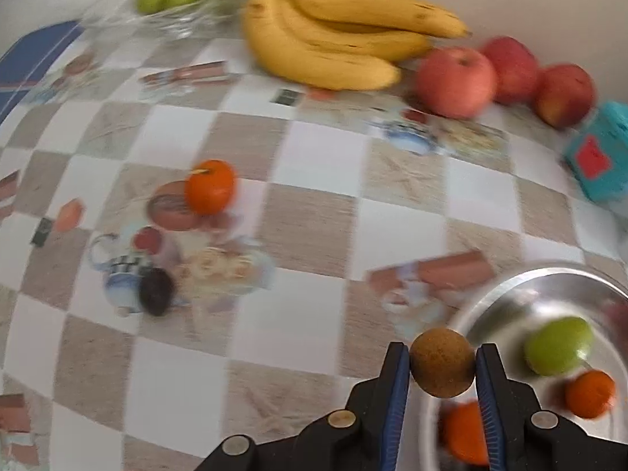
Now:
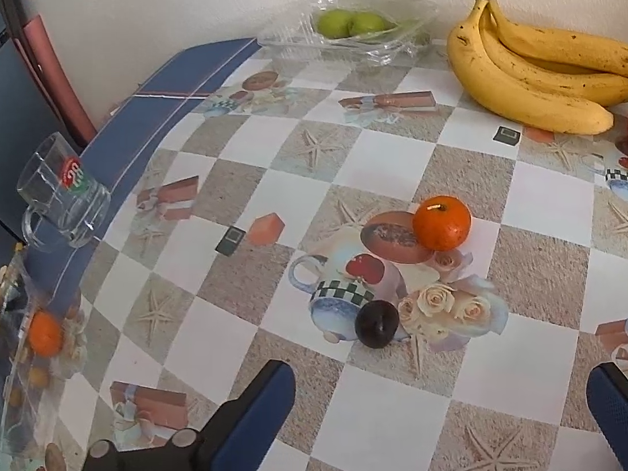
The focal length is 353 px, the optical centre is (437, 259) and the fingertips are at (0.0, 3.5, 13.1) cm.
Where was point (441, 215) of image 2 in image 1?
[206, 179]
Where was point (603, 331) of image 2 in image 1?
[375, 279]
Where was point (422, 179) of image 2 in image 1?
[202, 148]
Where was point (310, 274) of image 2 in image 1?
[104, 253]
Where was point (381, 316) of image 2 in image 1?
[155, 283]
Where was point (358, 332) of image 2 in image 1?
[141, 302]
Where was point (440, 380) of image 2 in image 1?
[217, 340]
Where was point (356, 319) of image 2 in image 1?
[139, 290]
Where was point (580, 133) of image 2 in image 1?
[360, 89]
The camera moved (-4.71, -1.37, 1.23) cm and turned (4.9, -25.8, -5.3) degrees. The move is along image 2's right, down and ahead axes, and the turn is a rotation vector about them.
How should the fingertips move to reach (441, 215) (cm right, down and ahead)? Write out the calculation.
In image 1: (206, 179)
Lens distortion: too large to triangulate
Depth ≈ 21.1 cm
Right of the camera = (x - centre x) * depth / focal length = (441 - 437) * 21.1 / 353 = 0.2 cm
Down from the camera = (y - centre y) * depth / focal length = (215 - 259) * 21.1 / 353 = -2.6 cm
Offset = (right, down, depth) - fingertips = (0.2, -2.6, 21.1) - (0.0, 3.5, 13.1) = (0.2, -6.1, 8.0) cm
Between the fingers? no
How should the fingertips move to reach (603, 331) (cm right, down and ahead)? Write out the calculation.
In image 1: (375, 279)
Lens distortion: too large to triangulate
Depth ≈ 20.2 cm
Right of the camera ≈ 10.5 cm
Down from the camera ≈ 4.6 cm
Offset = (right, down, depth) - fingertips = (10.5, 4.6, 20.2) - (0.0, 3.5, 13.1) = (10.5, 1.1, 7.1) cm
Between the fingers? no
